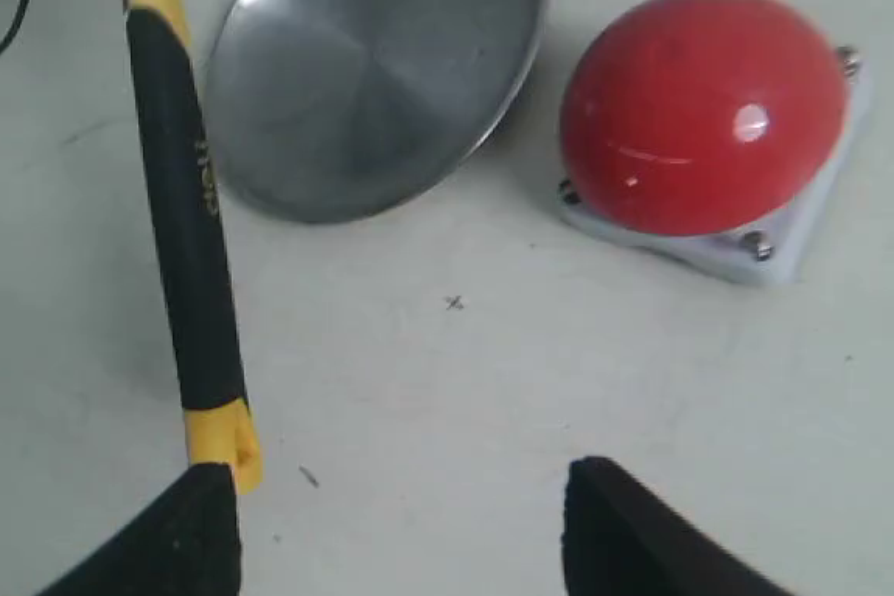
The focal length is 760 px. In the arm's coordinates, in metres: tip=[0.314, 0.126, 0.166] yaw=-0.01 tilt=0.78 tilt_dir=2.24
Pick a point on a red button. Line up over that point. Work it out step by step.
Red button: at (705, 100)
Where the gripper would land: (658, 502)
Error right in the image ≈ 0.033 m
Error up in the image ≈ 0.120 m
Image right, in the arm's axes = (cos(yaw), sin(yaw)) = (cos(-0.01), sin(-0.01)) = (1.000, -0.010)
Image up, in the arm's axes = (-sin(yaw), cos(yaw)) = (0.010, 1.000)
Move = error right × image right + error up × image up = 0.033 × (1.000, -0.010) + 0.120 × (0.010, 1.000) = (0.034, 0.120) m
Target = tip + move = (0.314, 0.126) + (0.034, 0.120) = (0.348, 0.246) m
Length of the move = √(0.034² + 0.120²) = 0.125 m
Lined up already (within 0.02 m)? 0.125 ≥ 0.02, so no
